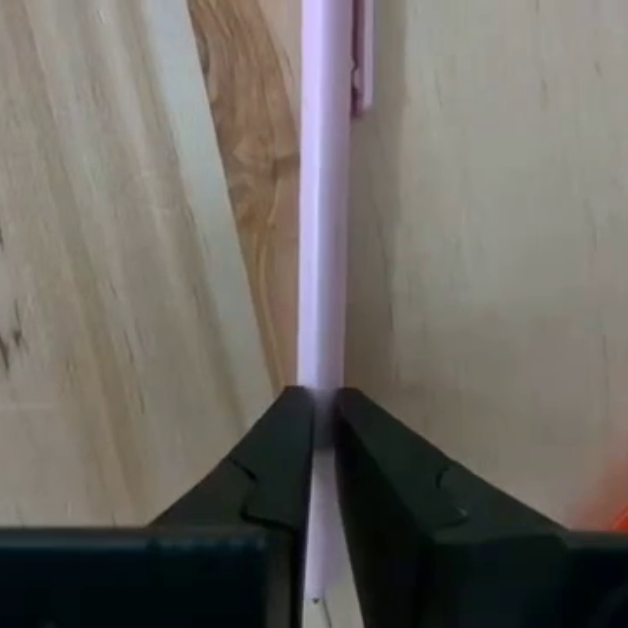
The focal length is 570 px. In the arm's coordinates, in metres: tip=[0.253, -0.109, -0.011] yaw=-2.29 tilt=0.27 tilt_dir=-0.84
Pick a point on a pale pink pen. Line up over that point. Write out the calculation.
Pale pink pen: pixel (323, 103)
Spot straight below the gripper: (328, 410)
Offset right in the image ≈ -0.002 m
Offset up in the image ≈ 0.060 m
Image right, in the arm's axes = (cos(yaw), sin(yaw)) = (cos(-2.29), sin(-2.29)) = (-0.659, -0.752)
Image up, in the arm's axes = (-sin(yaw), cos(yaw)) = (0.752, -0.659)
Move = offset right × image right + offset up × image up = -0.002 × (-0.659, -0.752) + 0.060 × (0.752, -0.659) = (0.046, -0.038) m
New position = tip + move = (0.253, -0.109) + (0.046, -0.038) = (0.299, -0.147) m
Length of the move = √(0.046² + (-0.038)²) = 0.060 m
Already lined up (within 0.02 m)? 0.060 ≥ 0.02, so no
